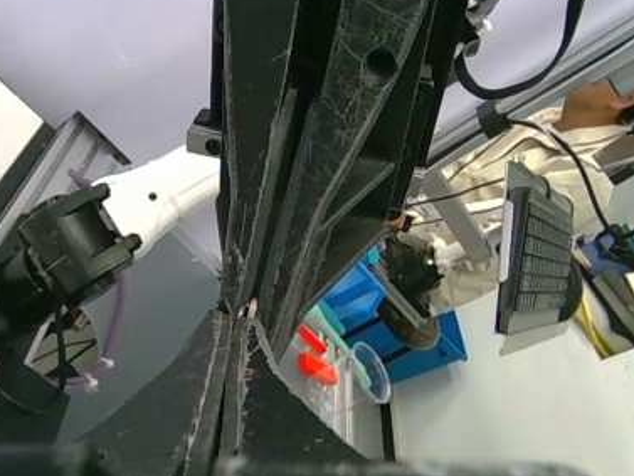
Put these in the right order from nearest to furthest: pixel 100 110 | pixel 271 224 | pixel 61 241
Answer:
1. pixel 271 224
2. pixel 61 241
3. pixel 100 110

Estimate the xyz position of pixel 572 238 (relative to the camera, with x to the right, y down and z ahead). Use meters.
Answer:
(0.341, 0.000, 0.920)

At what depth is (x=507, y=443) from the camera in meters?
2.464

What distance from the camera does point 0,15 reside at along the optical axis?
716 millimetres

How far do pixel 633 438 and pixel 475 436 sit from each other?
0.550m

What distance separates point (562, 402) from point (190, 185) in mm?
2256

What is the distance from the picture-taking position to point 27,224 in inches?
19.14

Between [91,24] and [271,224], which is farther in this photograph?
[91,24]

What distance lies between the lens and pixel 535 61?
2.423ft

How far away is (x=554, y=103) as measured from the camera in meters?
0.731

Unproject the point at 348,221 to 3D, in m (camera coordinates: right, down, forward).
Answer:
(0.009, -0.005, 0.207)

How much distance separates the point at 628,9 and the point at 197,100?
467 millimetres

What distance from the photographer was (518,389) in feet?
8.480

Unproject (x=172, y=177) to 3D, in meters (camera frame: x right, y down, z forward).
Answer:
(-0.115, -0.048, 0.517)

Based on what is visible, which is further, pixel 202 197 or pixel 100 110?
pixel 100 110

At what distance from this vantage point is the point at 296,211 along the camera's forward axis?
0.524 ft

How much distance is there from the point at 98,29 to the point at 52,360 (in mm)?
379

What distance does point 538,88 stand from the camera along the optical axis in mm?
718

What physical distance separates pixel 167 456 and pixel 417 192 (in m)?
0.161

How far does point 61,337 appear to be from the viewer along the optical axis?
585mm

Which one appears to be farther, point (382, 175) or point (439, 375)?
point (439, 375)

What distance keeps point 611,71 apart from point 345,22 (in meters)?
0.632

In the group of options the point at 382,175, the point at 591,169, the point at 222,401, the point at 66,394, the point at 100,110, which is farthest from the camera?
the point at 100,110
